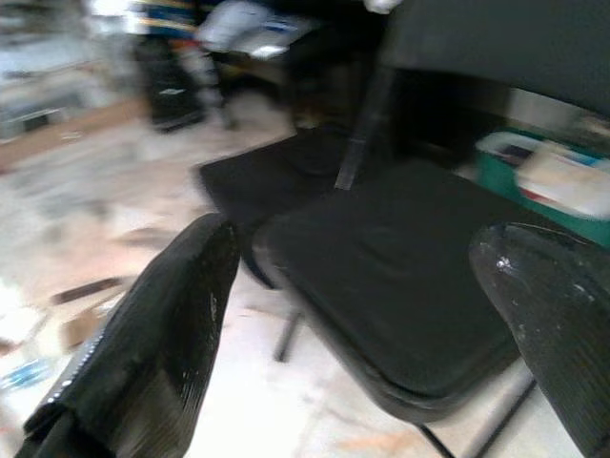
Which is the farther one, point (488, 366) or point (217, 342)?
point (488, 366)

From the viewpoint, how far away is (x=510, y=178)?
0.86m

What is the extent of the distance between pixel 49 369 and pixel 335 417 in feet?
2.33

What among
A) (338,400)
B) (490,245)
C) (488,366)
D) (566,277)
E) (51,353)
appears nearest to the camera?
(566,277)

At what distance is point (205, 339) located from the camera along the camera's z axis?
75mm

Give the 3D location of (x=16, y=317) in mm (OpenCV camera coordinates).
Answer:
(-812, 250, 1069)

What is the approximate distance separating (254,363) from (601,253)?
876 millimetres

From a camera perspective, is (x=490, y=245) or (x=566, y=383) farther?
(x=490, y=245)

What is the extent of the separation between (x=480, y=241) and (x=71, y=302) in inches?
49.16

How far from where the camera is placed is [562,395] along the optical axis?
2.94 inches

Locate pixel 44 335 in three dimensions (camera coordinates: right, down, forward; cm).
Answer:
(-70.4, 28.8, 102.3)

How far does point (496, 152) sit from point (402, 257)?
549 millimetres

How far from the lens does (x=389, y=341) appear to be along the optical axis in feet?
1.43

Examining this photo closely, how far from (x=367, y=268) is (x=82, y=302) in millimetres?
933

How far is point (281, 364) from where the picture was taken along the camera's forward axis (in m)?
0.86

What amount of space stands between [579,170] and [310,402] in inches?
30.52

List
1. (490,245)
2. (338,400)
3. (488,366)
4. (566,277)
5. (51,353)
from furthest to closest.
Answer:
1. (51,353)
2. (338,400)
3. (488,366)
4. (490,245)
5. (566,277)

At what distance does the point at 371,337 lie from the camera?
0.44 m

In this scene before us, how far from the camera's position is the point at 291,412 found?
2.585ft

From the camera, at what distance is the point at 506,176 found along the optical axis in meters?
0.86

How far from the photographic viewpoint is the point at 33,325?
104.2 cm

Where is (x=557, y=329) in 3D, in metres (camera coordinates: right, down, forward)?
(0.049, 0.020, 0.075)
